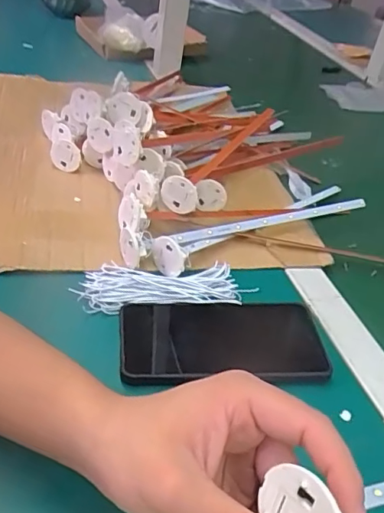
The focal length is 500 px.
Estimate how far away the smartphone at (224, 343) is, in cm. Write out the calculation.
Edges: (120, 346), (323, 343)
Actual span across the view ≈ 16.9 cm
Span in pixels = √((323 - 120)² + (346 - 343)²) = 203 px
Distance = focal length × actual span / span in pixels = 500 × 16.9 / 203 = 41.6 cm
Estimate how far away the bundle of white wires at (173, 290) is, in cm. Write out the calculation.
Edges: (82, 305), (257, 290)
Actual span across the view ≈ 15.8 cm
Span in pixels = √((257 - 82)² + (305 - 290)²) = 176 px
Distance = focal length × actual span / span in pixels = 500 × 15.8 / 176 = 44.9 cm
